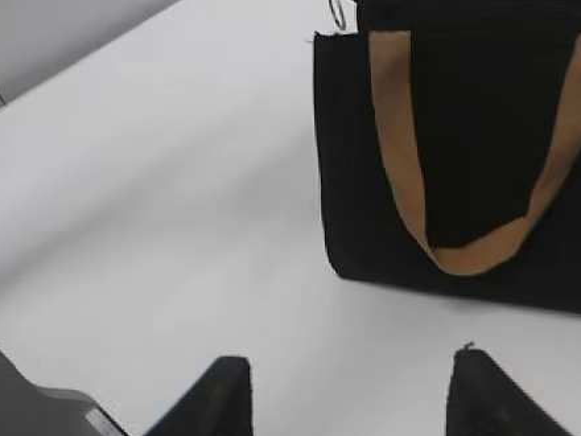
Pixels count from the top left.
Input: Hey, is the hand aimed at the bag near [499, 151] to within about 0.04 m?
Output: Nope.
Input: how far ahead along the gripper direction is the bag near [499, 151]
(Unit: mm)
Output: Roughly 279 mm ahead of the tips.
